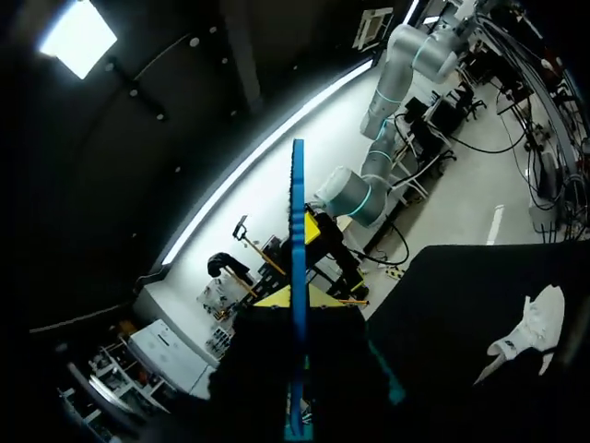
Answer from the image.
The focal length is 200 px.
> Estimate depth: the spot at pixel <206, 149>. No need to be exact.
The spot at pixel <206, 149> sits about 3.04 meters away.
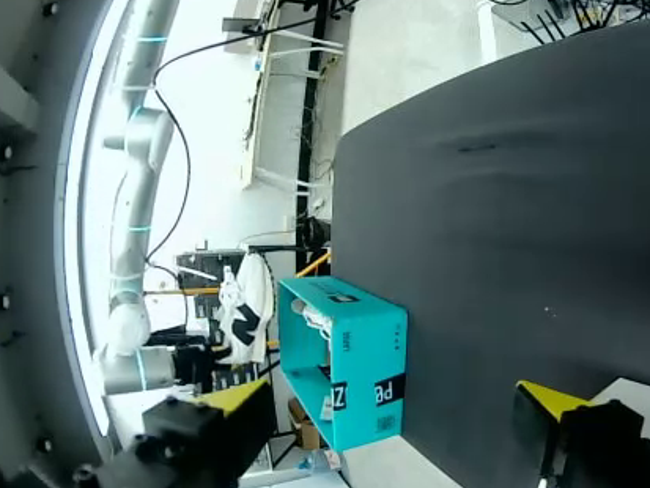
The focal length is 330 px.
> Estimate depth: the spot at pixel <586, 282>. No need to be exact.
The spot at pixel <586, 282> sits about 0.28 meters away.
